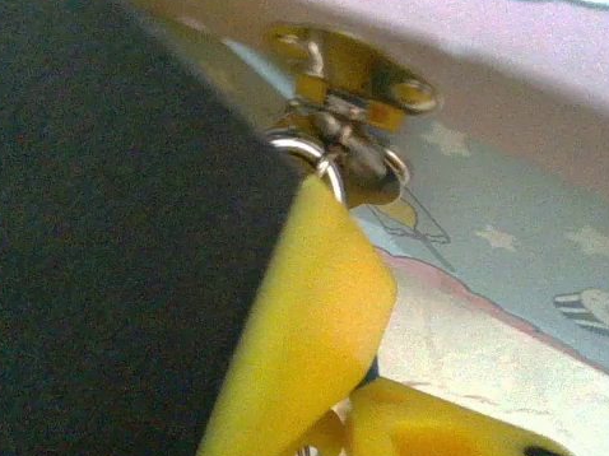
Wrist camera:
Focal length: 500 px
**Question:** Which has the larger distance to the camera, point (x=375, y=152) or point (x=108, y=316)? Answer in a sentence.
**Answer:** Between point (x=375, y=152) and point (x=108, y=316), the one lying at greater depth is point (x=375, y=152).

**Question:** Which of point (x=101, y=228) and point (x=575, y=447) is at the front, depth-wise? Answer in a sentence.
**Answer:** In the comparison between point (x=101, y=228) and point (x=575, y=447), the closer to the camera is point (x=101, y=228).

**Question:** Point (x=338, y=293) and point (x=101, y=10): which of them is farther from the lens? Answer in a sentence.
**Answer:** Ranking point (x=338, y=293) and point (x=101, y=10) by depth, the farther comes out as point (x=338, y=293).

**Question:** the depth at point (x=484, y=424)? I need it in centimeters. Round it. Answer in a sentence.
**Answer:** Along the camera's viewing axis, point (x=484, y=424) is 7 cm out.

